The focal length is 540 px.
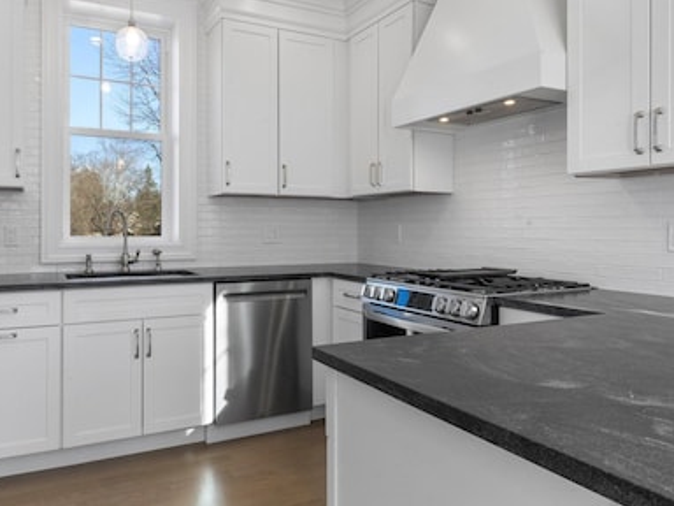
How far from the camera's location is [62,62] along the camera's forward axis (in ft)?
10.4

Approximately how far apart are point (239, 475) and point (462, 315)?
1368 mm

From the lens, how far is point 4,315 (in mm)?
2508

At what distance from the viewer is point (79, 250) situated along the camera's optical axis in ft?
10.7

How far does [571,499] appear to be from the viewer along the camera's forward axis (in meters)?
0.73

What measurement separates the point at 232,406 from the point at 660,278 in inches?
87.8

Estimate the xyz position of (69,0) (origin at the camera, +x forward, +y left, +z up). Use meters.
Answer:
(3.17, 1.71, 1.61)

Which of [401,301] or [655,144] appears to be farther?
[401,301]

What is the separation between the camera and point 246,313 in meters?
3.18

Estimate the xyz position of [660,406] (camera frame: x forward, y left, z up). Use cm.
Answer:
(81, -43, -21)

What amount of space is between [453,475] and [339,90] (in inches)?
132

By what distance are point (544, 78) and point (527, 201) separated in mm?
833

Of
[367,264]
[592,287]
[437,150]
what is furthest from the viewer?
[367,264]

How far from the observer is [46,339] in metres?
2.61

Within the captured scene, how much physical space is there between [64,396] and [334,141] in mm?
2395

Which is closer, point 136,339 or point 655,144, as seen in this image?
point 655,144

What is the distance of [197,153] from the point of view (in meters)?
3.65

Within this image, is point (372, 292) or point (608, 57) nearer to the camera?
point (608, 57)

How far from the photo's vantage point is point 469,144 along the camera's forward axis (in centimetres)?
339

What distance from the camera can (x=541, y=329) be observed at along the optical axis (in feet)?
4.51

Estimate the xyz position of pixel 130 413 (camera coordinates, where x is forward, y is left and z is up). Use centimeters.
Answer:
(286, 113, -87)

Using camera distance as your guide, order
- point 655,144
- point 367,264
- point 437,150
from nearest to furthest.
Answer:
point 655,144, point 437,150, point 367,264

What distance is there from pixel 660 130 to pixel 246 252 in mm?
2565
